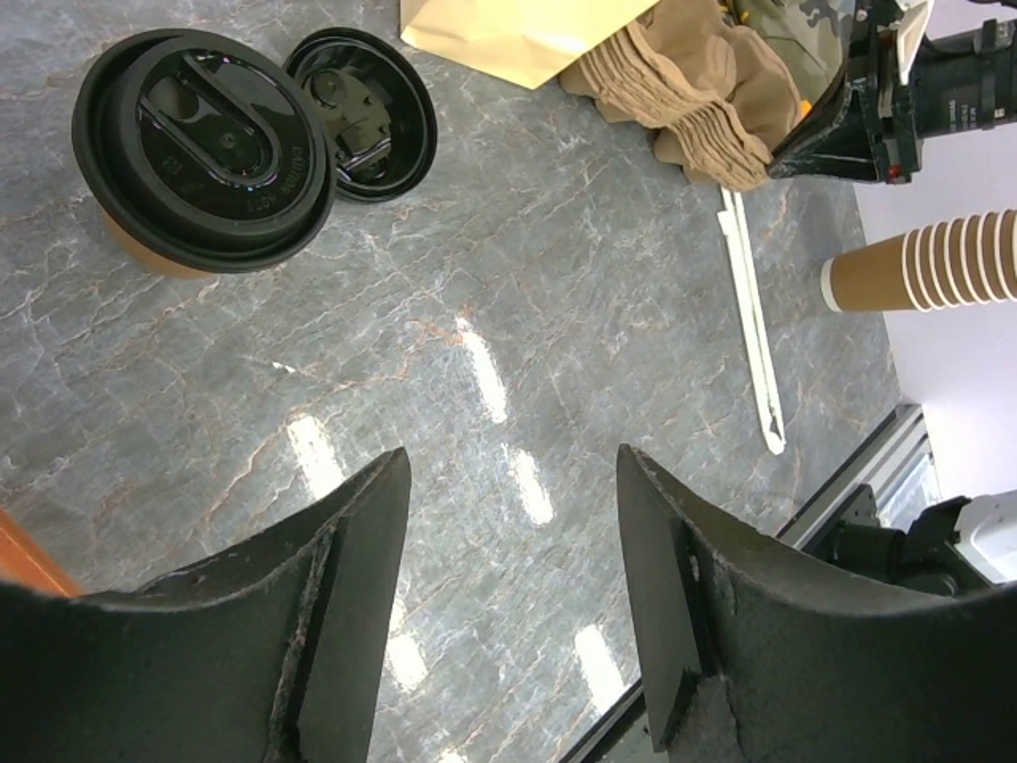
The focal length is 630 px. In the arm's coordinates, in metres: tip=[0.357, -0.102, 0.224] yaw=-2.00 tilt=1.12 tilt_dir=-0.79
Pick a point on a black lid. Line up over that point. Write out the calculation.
Black lid: at (369, 96)
Spot straight below the gripper: (272, 460)
Offset right in the picture: about 0.038 m
Offset up in the picture: about 0.205 m
Picture right, in the arm's axes = (cos(yaw), sin(yaw)) = (cos(-2.00), sin(-2.00)) = (-0.416, -0.909)
Picture up, in the arm's axes = (-sin(yaw), cos(yaw)) = (0.909, -0.416)
Move = offset right * picture right + offset up * picture up = 0.038 * (-0.416, -0.909) + 0.205 * (0.909, -0.416) = (0.171, -0.120) m
Target = tip + move = (0.357, -0.102) + (0.171, -0.120) = (0.528, -0.222) m
Length of the move = sqrt(0.171^2 + (-0.120)^2) = 0.209 m
Lined up before the move (within 0.02 m)? 0.209 >= 0.02, so no
